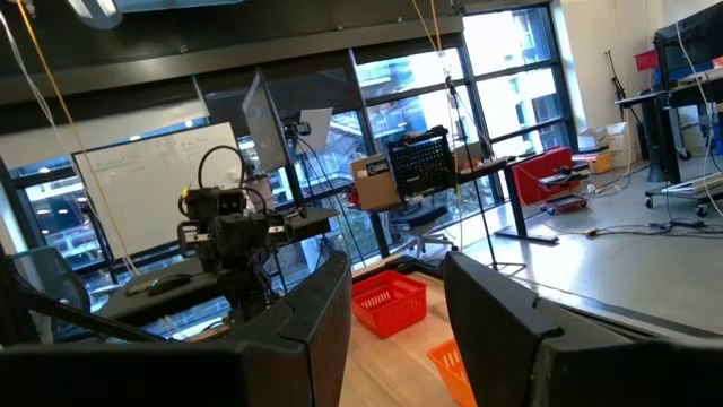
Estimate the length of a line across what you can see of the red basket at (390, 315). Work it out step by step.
True size ≈ 13.6 cm
Opposite edges: (357, 317), (425, 283)
Apparent size = √((425 − 357)² + (317 − 283)²) = 76 px
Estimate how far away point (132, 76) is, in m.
3.158
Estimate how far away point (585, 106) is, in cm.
489.0
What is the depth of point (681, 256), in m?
2.348
